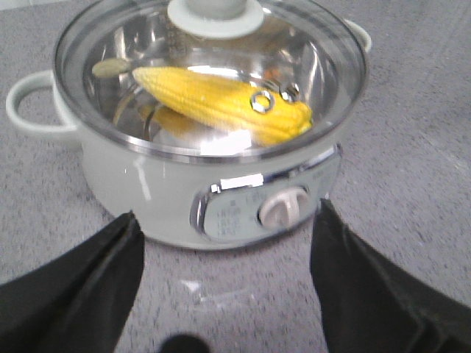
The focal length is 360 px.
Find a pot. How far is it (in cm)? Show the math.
Location: (221, 187)
Endpoints: (15, 124), (347, 124)
Apparent span = 347 - 15 = 332 px
Real span ≈ 22.1 cm
Distance from the camera = focal length × real span / apparent span = 360 × 22.1 / 332 = 24.0 cm
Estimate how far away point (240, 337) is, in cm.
27.6
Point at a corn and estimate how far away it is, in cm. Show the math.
Location: (215, 101)
Endpoints: (211, 126), (228, 79)
Apparent span = √((228 - 211)² + (126 - 79)²) = 50 px
Real span ≈ 4.5 cm
Distance from the camera = focal length × real span / apparent span = 360 × 4.5 / 50 = 32.4 cm
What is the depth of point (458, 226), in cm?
35.2
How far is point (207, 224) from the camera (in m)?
0.25
